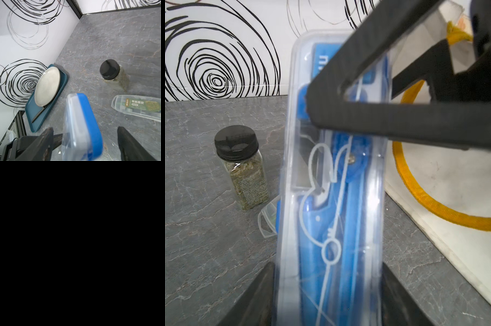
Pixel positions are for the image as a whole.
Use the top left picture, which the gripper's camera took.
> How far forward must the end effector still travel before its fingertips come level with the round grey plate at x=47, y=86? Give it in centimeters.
Estimated 35.3 cm.
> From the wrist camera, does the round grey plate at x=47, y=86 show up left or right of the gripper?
From what I can see, left.
